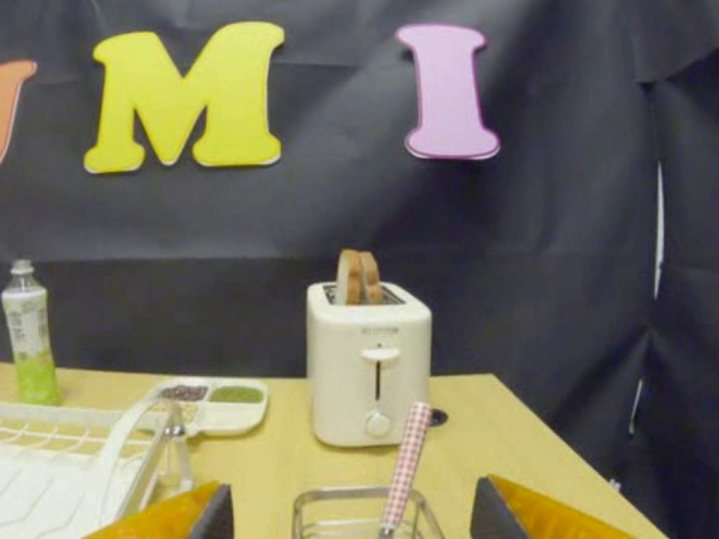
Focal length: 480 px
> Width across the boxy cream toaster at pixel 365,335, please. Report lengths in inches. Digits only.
4.9
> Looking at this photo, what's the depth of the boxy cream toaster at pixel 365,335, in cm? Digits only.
46.7
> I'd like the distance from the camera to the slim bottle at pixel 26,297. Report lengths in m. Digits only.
0.498
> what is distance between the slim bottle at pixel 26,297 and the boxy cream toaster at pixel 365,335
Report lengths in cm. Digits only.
42.3
